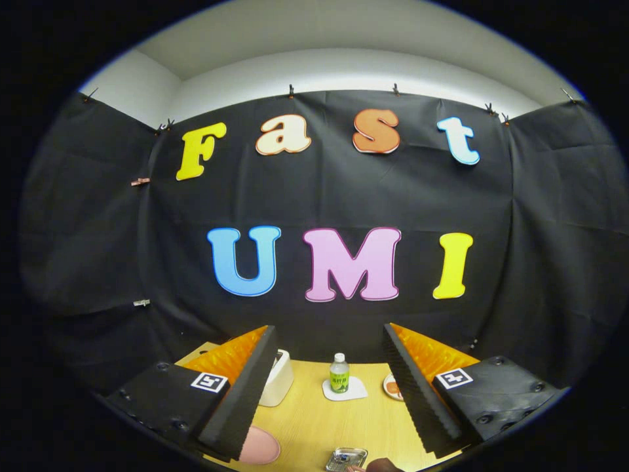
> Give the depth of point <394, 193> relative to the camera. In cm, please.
69.9cm.
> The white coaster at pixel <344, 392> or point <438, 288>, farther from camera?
Point <438, 288>.
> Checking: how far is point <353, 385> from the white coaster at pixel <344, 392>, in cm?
5.4cm.
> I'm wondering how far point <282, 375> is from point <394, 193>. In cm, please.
78.0cm.
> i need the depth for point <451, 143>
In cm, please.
66.9cm.
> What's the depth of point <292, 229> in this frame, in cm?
75.4cm.
